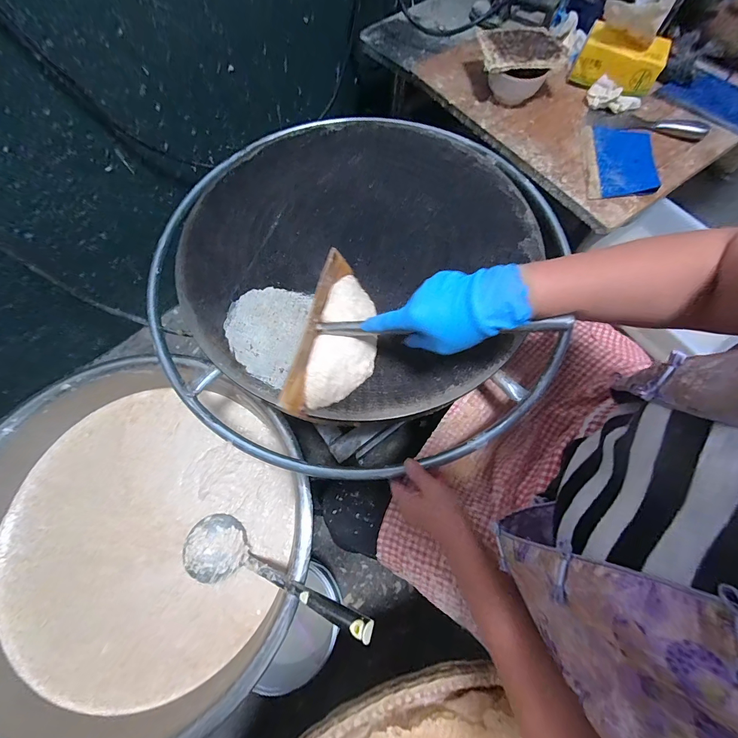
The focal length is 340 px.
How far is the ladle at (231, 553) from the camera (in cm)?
51.8
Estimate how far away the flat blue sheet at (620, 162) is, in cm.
64.3
